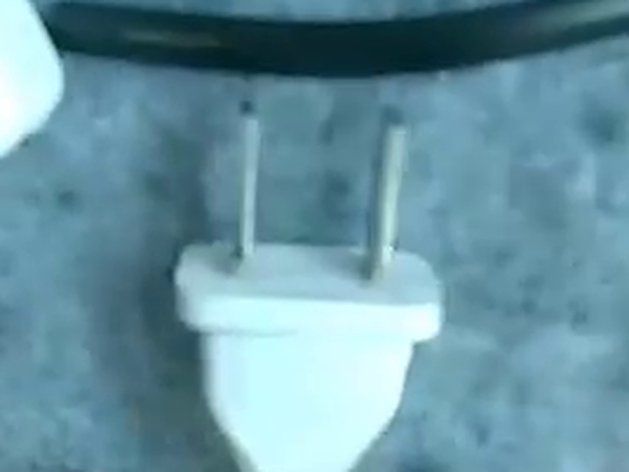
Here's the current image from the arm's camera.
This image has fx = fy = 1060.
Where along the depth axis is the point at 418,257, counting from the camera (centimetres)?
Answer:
Around 10.8 cm.
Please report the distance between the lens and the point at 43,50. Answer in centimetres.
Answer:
Estimated at 9.2 cm.
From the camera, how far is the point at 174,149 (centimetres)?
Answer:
The camera is 10.5 cm from the point at 174,149.
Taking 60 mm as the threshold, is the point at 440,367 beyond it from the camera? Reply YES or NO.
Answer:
YES
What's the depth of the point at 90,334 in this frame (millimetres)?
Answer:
I'd say 112 mm.
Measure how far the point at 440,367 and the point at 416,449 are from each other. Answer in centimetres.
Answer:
Around 1.0 cm, point to point.
